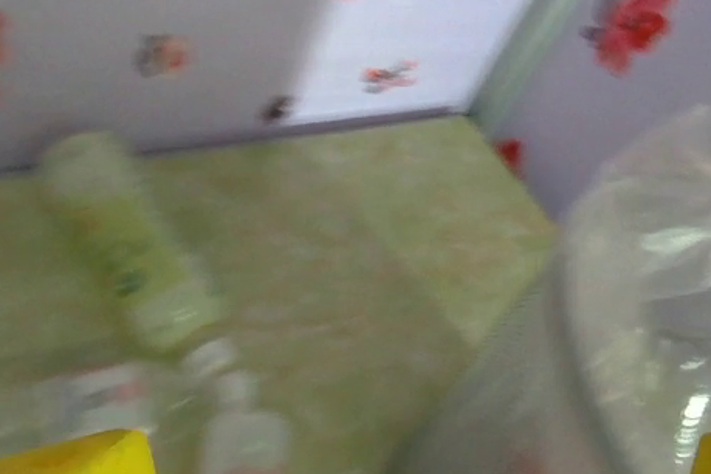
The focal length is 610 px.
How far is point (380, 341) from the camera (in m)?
0.54
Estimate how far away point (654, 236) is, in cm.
31.7
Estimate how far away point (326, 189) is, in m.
0.63
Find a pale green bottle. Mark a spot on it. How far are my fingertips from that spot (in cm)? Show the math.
Where the fingertips would meet: pixel (420, 423), depth ≈ 9.5 cm
Pale green bottle: pixel (127, 257), depth ≈ 43.5 cm
Forward = object depth - fingertip depth = 43.5 - 9.5 = 34.0 cm
Right of the fingertips ≈ -20.6 cm
Down from the fingertips ≈ -1.2 cm
Distance = √(forward² + right² + down²) = √(34.0² + (-20.6)² + (-1.2)²) = 39.8 cm
